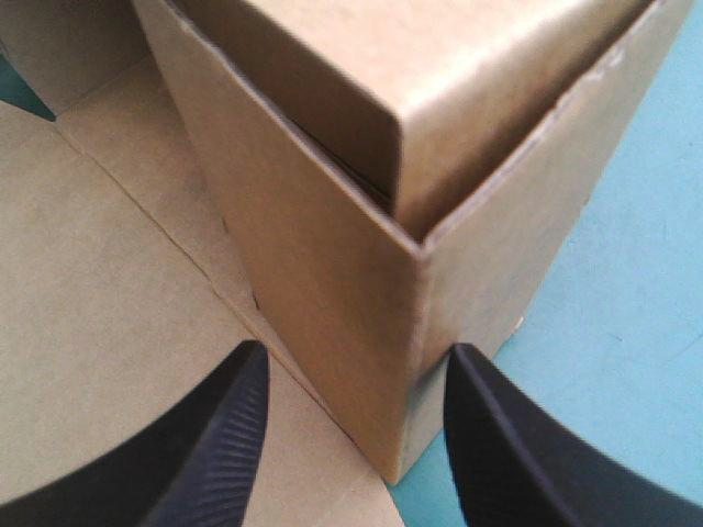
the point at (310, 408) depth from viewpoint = 248 millimeters
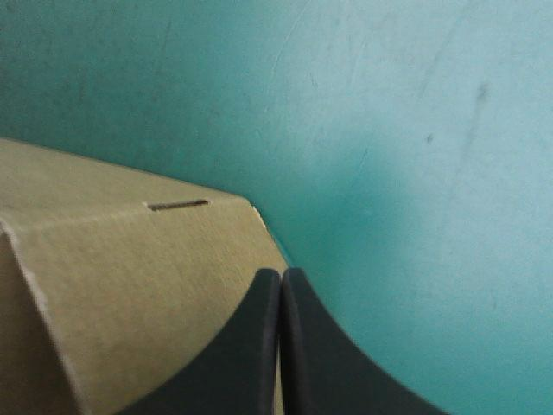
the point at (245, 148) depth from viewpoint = 269 millimeters
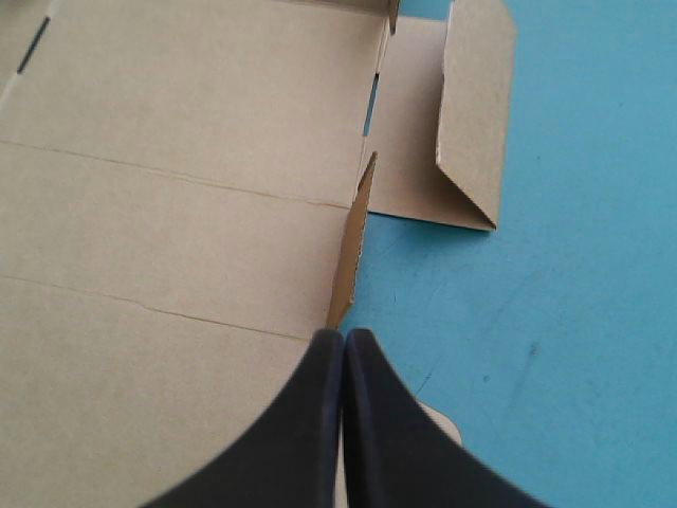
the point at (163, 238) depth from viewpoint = 367 millimeters
